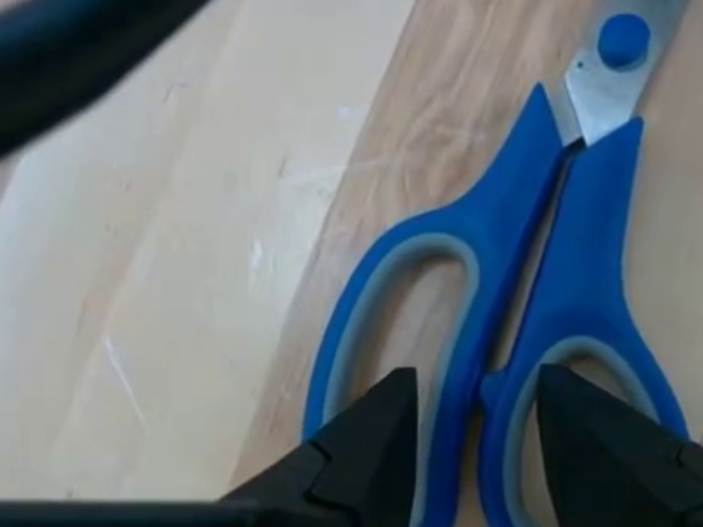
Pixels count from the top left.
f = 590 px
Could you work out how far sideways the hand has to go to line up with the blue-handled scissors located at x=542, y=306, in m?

Looks like 0.013 meters right.

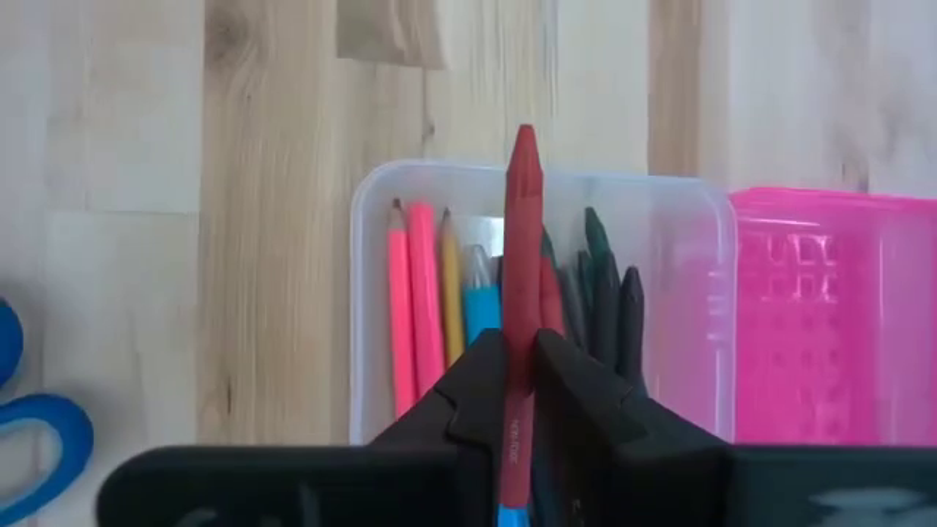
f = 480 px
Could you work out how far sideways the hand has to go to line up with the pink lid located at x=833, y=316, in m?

Looks like 0.165 meters right.

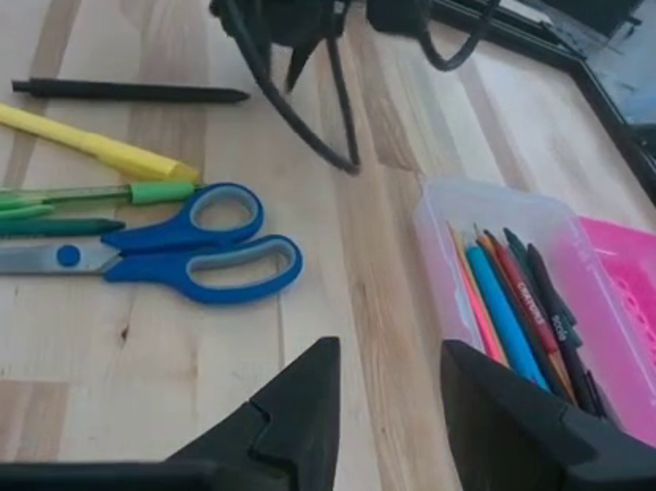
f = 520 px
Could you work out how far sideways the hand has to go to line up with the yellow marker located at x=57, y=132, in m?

Looks like 0.165 meters left.

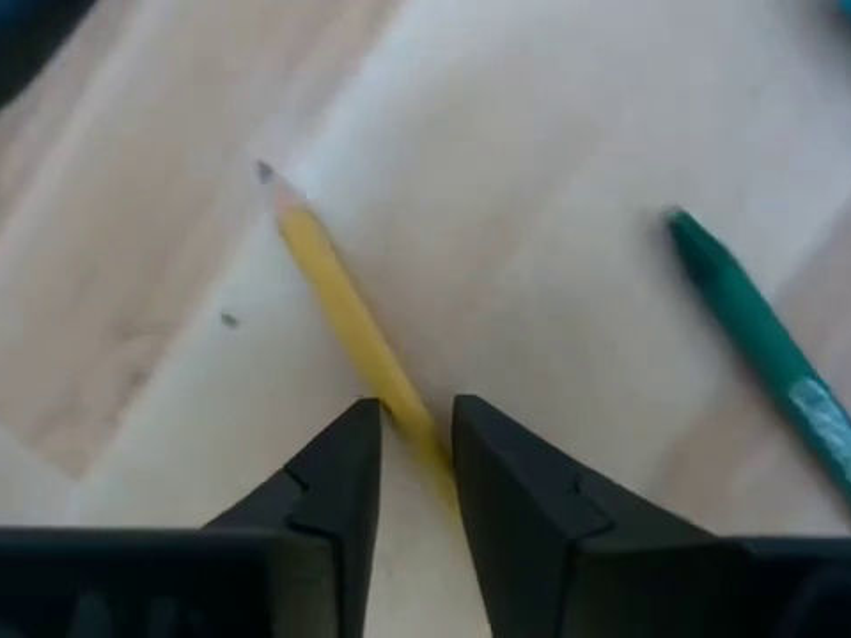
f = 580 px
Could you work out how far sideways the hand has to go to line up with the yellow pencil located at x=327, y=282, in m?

Looks like 0.018 meters left.

